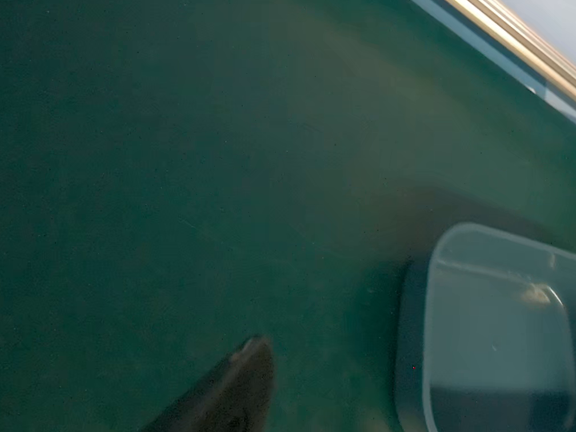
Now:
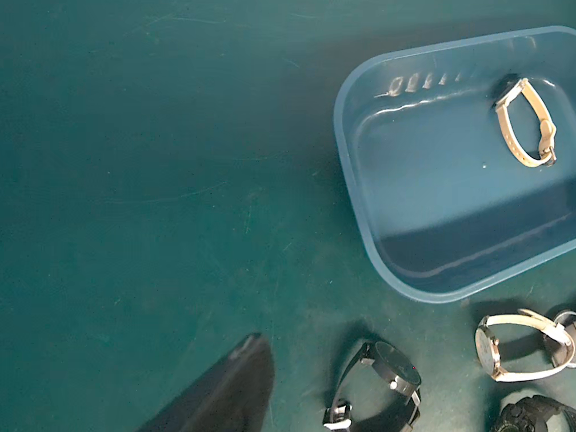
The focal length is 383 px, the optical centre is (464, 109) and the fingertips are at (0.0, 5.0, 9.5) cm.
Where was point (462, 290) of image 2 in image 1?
out of view
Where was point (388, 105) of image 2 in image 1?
[447, 259]
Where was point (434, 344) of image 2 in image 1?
out of view
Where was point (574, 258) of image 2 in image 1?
out of view
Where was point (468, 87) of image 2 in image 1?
[502, 272]
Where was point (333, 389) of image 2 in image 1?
out of view
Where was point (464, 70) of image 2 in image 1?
[509, 259]
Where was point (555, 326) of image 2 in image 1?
out of view
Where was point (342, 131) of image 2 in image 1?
[431, 270]
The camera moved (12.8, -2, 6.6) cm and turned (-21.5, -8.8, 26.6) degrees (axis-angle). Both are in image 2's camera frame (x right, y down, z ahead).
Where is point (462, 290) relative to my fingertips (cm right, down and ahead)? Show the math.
Match in image 1: out of view, so can't triangulate
Depth by eye ≈ 24.0 cm
Right of the camera ≈ -0.1 cm
Down from the camera ≈ 10.6 cm
Offset = (right, down, depth) - fingertips = (-0.1, 10.6, 24.0) - (0.0, 5.0, 9.5) = (-0.1, 5.6, 14.5) cm
Between the fingers? no
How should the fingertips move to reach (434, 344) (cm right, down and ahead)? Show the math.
Match in image 1: out of view, so can't triangulate
Depth by eye ≈ 27.8 cm
Right of the camera ≈ -2.2 cm
Down from the camera ≈ 15.9 cm
Offset = (right, down, depth) - fingertips = (-2.2, 15.9, 27.8) - (0.0, 5.0, 9.5) = (-2.2, 10.9, 18.3) cm
Between the fingers? no
